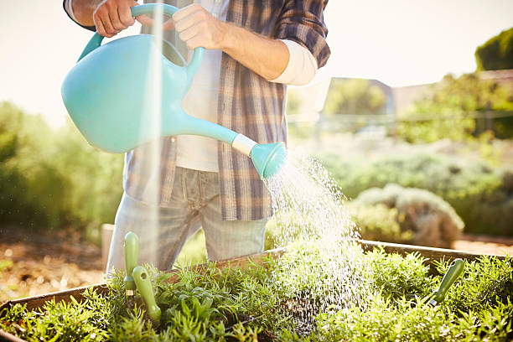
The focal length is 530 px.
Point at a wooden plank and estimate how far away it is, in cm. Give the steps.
Location: (425, 251)
Endpoints: (358, 241), (504, 258)
Apparent span = sqrt((504 - 358)**2 + (258 - 241)**2) = 147 px
True span ~ 42.5 cm
Distance from the camera = focal length * true span / apparent span = 530 * 42.5 / 147 = 153.2 cm
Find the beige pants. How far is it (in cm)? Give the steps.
Location: (183, 225)
Endpoints: (115, 230), (266, 218)
Apparent span = sqrt((266 - 115)**2 + (230 - 218)**2) = 151 px
True span ~ 42.7 cm
Distance from the camera = focal length * true span / apparent span = 530 * 42.7 / 151 = 149.9 cm
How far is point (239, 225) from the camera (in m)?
1.488
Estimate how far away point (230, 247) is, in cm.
148.9
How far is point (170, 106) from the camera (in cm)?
121.4
